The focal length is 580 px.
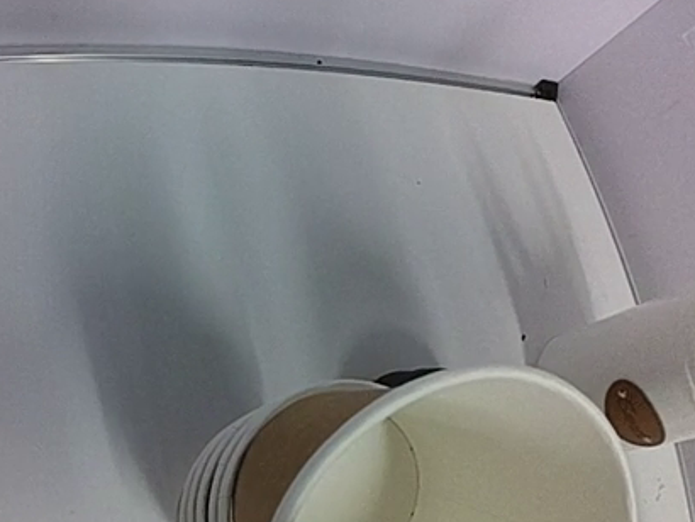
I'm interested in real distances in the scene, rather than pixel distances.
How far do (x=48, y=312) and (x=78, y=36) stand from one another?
19.8cm

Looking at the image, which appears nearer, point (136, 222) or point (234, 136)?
point (136, 222)

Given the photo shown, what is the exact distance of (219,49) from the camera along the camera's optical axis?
1.331ft

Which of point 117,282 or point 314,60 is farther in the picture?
point 314,60

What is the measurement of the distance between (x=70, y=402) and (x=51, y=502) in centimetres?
5.3

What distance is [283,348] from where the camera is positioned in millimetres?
336

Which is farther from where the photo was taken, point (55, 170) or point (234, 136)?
point (234, 136)

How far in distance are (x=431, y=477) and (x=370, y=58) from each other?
39.9 cm

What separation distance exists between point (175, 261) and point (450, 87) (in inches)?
12.52

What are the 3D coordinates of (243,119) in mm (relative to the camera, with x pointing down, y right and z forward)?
(-97, -70, 384)

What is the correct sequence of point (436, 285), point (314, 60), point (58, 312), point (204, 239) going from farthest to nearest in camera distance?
point (314, 60) → point (436, 285) → point (204, 239) → point (58, 312)

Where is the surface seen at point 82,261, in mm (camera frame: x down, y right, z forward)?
(0, -145, 294)

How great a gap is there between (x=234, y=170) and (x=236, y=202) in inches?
0.94

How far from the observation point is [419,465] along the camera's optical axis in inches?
7.07

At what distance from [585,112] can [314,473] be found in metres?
0.63

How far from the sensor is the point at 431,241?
0.43 meters

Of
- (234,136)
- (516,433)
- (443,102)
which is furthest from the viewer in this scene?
(443,102)

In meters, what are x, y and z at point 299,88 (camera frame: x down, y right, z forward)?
(-0.130, -0.035, 0.421)

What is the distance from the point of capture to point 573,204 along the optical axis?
0.54 meters

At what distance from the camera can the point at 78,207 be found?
30.4 centimetres

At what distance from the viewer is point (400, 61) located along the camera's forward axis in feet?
1.67

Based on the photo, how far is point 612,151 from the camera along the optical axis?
589mm

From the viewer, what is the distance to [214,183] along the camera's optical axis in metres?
0.35
